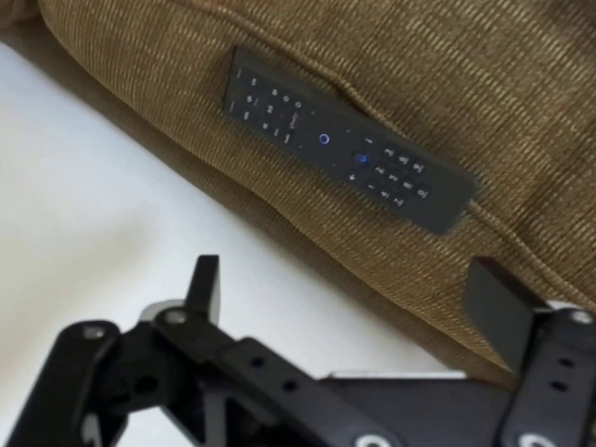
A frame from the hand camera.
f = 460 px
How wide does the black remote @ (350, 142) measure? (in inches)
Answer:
I'd put it at 1.9 in.
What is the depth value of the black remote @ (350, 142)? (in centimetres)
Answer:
29.8 cm from the camera.
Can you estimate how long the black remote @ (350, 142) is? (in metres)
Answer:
It's about 0.177 m long.
